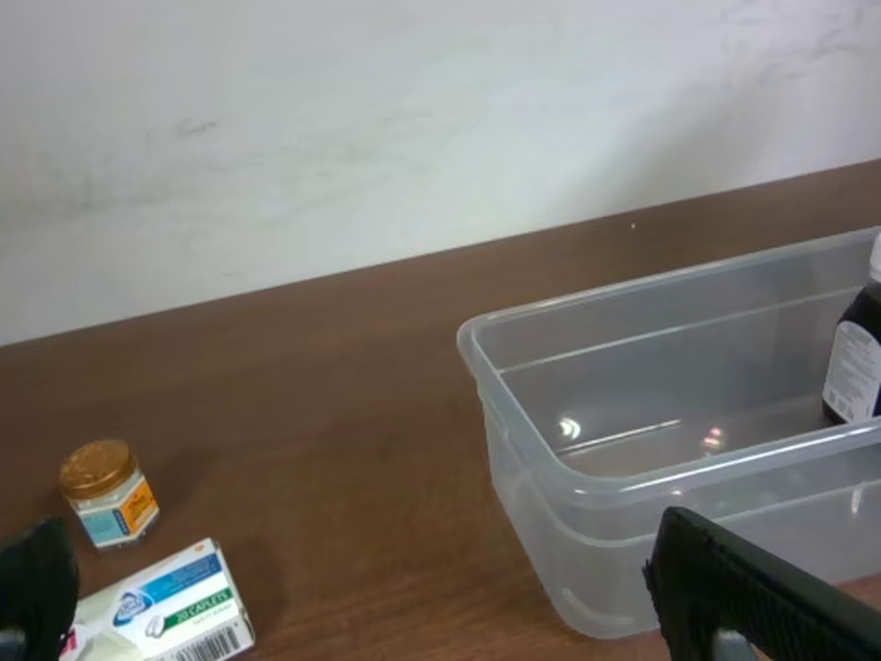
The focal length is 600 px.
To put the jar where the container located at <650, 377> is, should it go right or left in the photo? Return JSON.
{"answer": "right"}
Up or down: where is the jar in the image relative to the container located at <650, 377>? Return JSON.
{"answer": "down"}
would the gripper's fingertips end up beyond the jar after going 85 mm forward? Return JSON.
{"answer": false}
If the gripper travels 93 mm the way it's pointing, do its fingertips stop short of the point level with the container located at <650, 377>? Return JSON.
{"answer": true}
